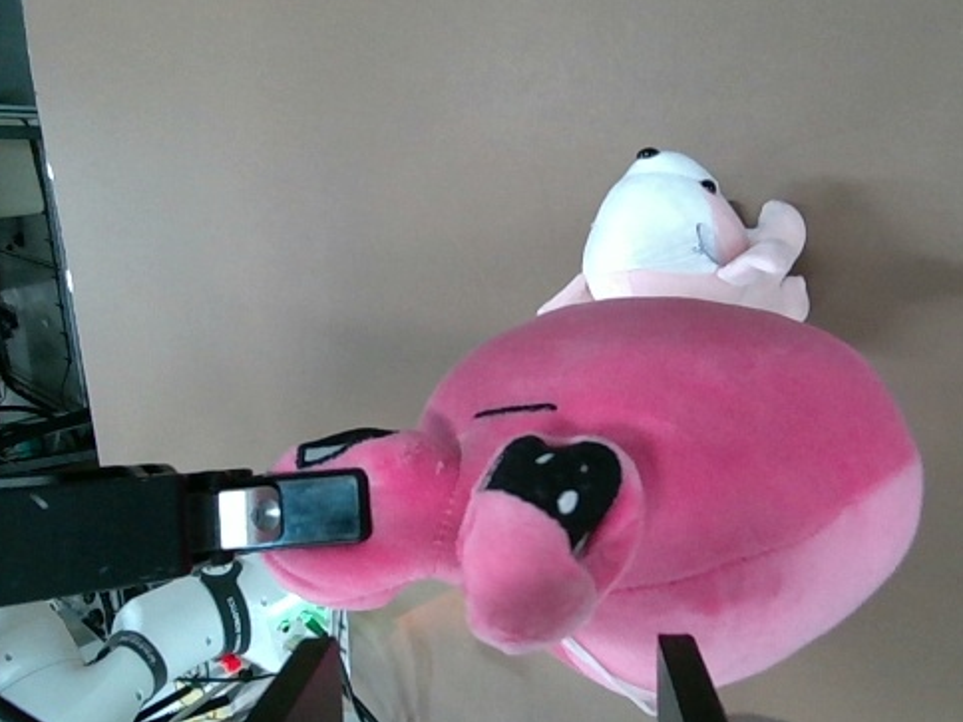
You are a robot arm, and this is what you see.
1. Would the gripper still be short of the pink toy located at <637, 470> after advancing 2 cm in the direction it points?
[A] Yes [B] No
[A]
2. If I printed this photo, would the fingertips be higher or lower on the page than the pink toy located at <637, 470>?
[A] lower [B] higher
[A]
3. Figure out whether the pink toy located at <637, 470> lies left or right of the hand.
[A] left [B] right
[B]
